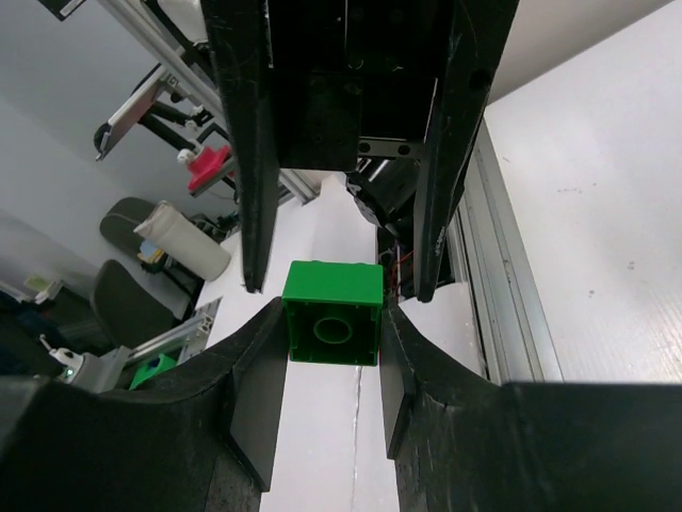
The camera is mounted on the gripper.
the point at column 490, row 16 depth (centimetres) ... 13.7
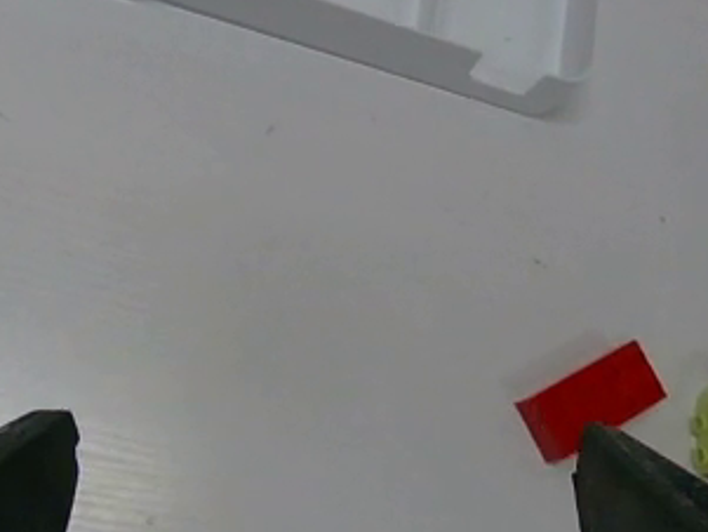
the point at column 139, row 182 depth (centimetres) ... 40.3
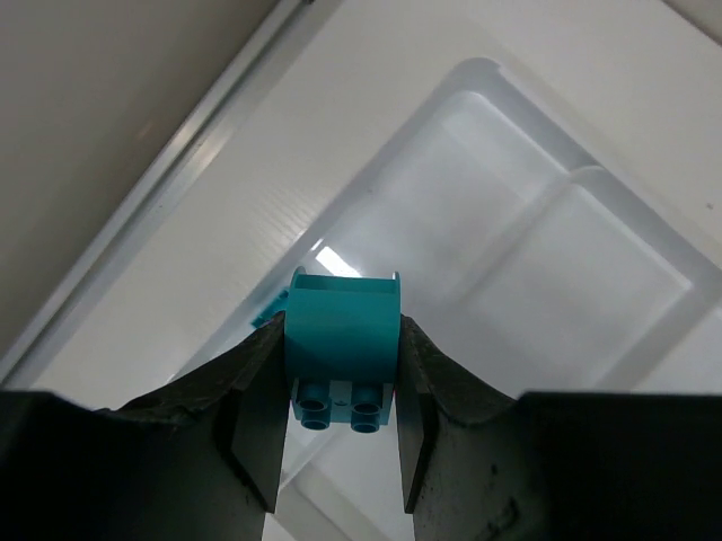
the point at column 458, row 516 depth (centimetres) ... 6.0
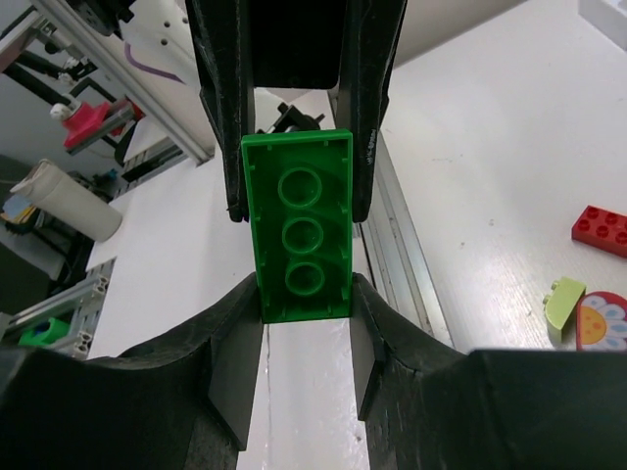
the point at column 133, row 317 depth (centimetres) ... 64.4
